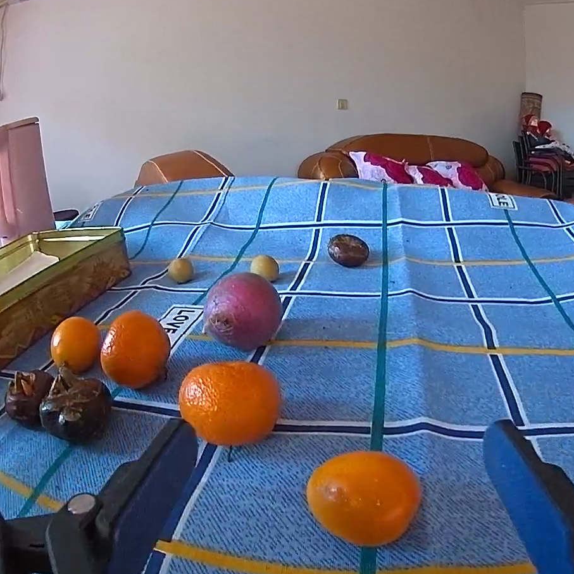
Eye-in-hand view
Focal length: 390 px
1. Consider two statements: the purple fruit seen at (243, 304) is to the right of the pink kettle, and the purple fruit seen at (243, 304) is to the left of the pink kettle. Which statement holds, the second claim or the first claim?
The first claim
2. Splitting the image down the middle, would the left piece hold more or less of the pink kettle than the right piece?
More
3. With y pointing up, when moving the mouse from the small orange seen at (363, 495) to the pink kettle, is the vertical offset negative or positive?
Positive
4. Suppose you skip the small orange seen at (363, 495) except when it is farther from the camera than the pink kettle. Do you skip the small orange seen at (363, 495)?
Yes
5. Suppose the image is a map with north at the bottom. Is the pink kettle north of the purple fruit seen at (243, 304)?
No
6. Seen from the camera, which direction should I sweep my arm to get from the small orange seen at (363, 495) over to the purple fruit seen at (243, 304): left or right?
Left
